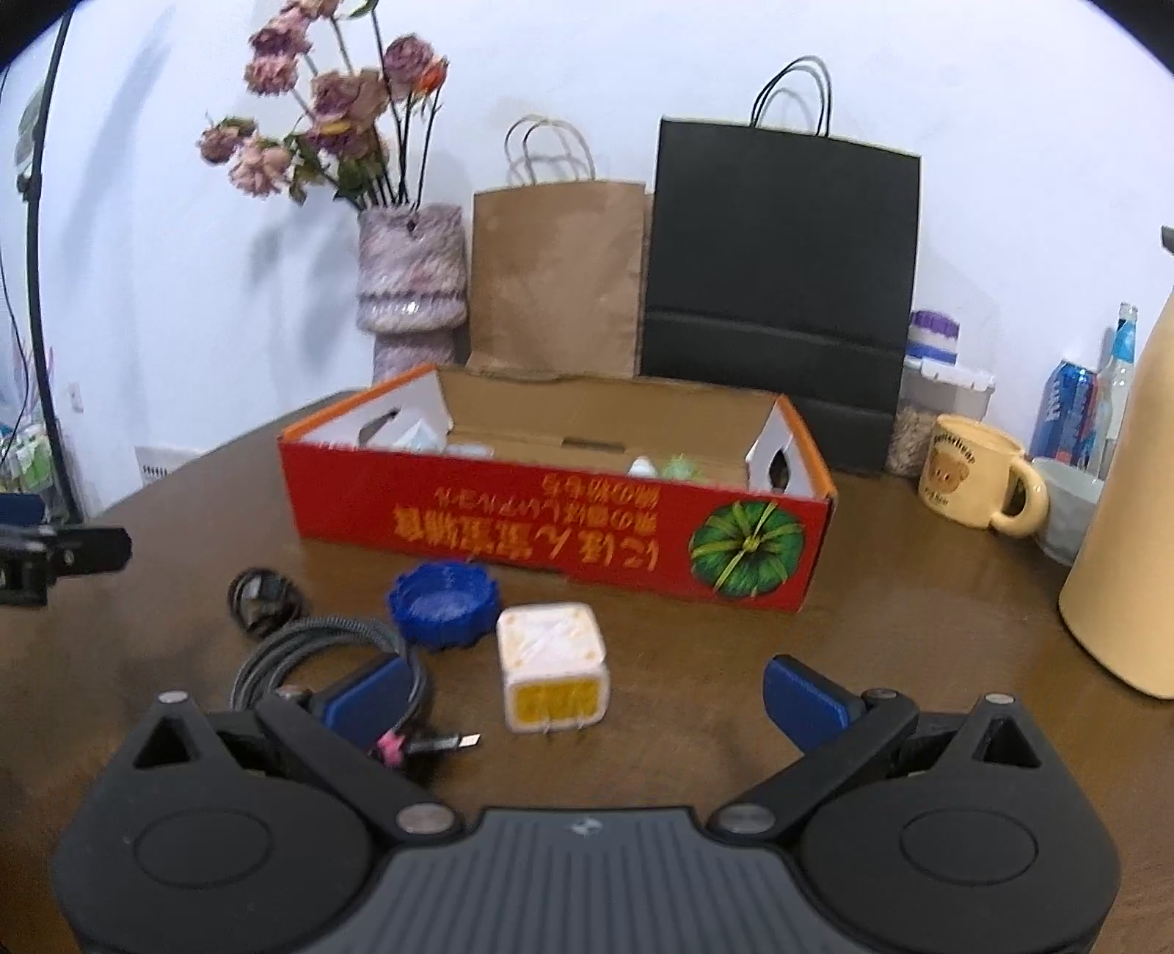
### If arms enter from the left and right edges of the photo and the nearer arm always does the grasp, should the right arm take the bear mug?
yes

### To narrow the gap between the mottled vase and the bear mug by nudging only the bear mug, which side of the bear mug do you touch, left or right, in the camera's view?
right

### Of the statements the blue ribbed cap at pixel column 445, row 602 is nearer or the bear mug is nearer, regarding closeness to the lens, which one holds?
the blue ribbed cap is nearer

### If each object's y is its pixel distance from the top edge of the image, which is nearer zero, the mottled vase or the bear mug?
the mottled vase

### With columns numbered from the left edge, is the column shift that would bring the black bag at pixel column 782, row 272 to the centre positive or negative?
negative

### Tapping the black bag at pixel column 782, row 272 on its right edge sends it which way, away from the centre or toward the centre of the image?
toward the centre

